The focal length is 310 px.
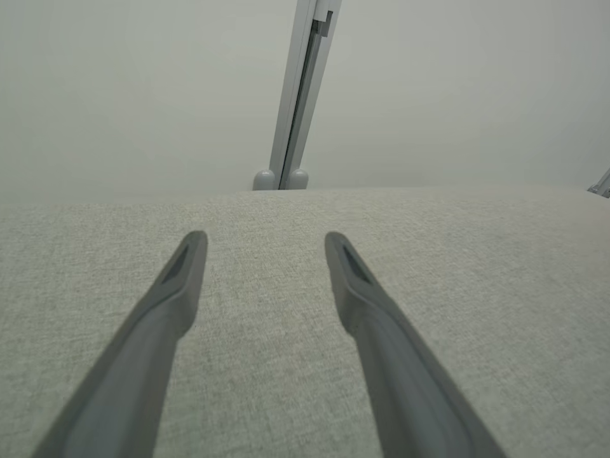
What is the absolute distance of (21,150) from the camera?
0.398m

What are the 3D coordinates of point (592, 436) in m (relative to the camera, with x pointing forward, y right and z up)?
(0.142, 0.127, -0.092)

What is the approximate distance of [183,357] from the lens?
13.2cm

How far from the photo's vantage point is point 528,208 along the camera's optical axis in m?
0.354

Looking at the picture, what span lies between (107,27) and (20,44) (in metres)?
0.108

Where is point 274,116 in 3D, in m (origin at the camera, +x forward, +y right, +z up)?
(0.515, -0.052, 0.190)

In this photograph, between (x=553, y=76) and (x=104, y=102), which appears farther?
(x=553, y=76)

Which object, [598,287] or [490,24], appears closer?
[598,287]

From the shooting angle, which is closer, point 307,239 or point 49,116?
point 307,239

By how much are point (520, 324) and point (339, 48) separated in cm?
46.1

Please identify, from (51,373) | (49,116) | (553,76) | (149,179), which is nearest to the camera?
(51,373)

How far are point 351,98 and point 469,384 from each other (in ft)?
1.654

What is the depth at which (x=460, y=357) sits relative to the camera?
0.163 m

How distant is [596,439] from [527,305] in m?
0.081

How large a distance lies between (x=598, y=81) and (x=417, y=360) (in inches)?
40.61

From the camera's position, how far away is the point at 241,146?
0.526 m

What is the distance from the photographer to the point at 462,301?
0.651 feet

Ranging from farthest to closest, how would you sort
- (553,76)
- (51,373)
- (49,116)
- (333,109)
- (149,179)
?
(553,76)
(333,109)
(149,179)
(49,116)
(51,373)

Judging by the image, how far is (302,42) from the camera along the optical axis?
46.4 cm

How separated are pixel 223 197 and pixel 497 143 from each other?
73.9cm

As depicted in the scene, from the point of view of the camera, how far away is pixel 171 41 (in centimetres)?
39.3

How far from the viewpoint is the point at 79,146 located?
0.425m

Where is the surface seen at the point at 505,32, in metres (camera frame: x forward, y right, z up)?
(0.580, 0.370, 0.363)
